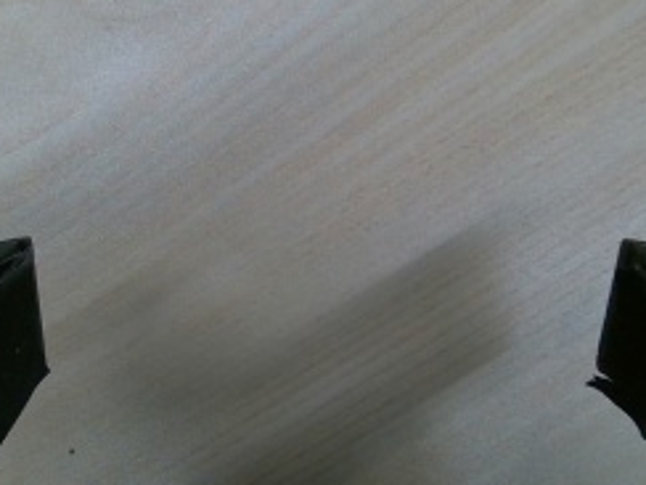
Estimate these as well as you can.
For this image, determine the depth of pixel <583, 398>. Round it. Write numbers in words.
Twelve centimetres.
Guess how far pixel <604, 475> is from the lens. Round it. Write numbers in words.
Twelve centimetres.
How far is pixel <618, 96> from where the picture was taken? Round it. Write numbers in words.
Twelve centimetres.
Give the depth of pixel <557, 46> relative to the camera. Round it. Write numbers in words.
Twelve centimetres.
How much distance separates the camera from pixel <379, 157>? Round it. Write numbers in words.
Twelve centimetres.
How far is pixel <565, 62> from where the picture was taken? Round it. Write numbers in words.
Twelve centimetres.
